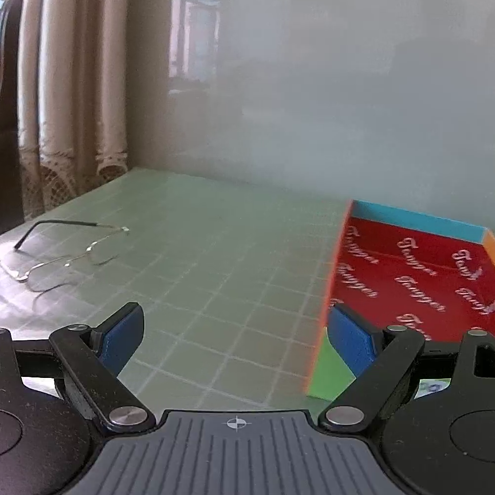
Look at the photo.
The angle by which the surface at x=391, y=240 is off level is 82°.
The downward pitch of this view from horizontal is 27°.
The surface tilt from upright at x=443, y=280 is 89°.
